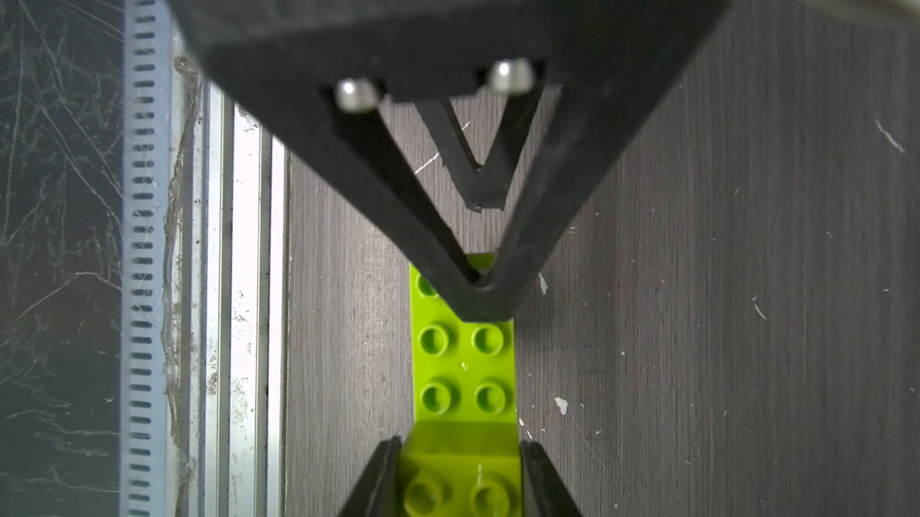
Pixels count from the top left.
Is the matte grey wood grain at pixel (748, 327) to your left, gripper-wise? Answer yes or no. No.
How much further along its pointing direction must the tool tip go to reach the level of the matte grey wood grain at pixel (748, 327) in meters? 0.108
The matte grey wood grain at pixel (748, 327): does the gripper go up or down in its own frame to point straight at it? down
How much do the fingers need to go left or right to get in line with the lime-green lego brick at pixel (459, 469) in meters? 0.003 to the left
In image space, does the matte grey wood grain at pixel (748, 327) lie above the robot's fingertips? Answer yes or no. Yes.
